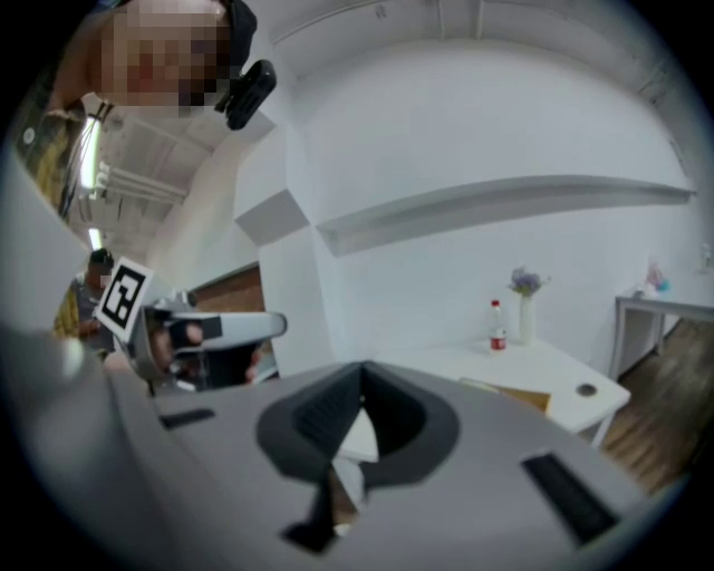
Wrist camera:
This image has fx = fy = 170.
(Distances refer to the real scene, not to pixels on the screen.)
Question: What's the length of the vector from the spot at [253, 152] to the spot at [320, 316]?
Answer: 1.032 m

Question: Guess how far the spot at [320, 316] is from the lens.
Answer: 0.756 m

Question: For this photo, is the spot at [290, 264] or the spot at [495, 345] closer to the camera?
Answer: The spot at [495, 345]

Question: How much distance separates the camera from the spot at [253, 152]?
Answer: 0.751 m

Question: What's the distance from my viewpoint to the spot at [447, 231]?
Answer: 0.752 m

